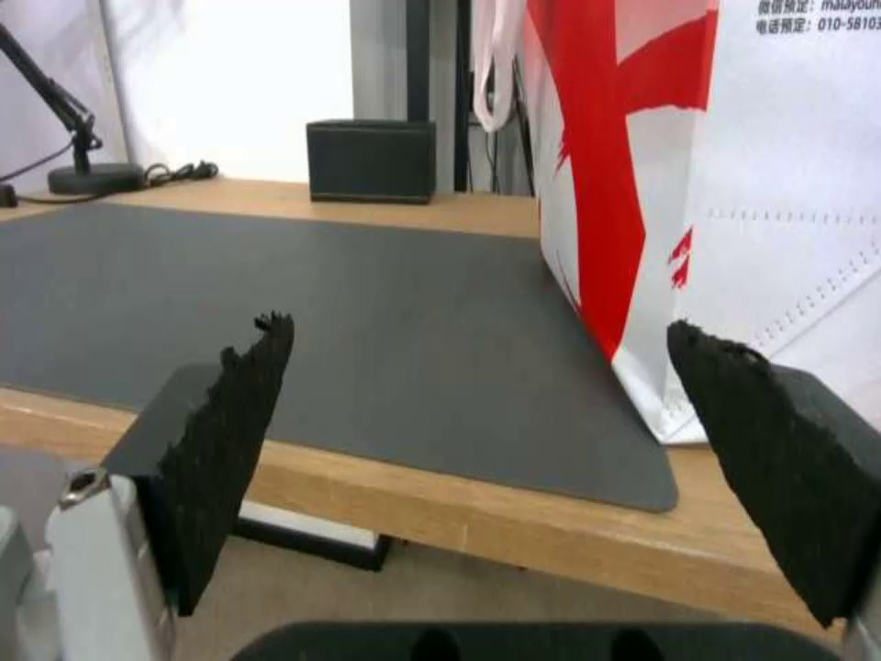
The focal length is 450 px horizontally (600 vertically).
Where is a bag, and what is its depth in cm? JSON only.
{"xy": [708, 131], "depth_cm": 20.4}
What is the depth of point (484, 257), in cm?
51.7
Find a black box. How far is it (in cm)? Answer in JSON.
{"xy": [362, 159], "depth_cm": 72.0}
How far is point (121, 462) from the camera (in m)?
0.073
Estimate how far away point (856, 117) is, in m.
0.194
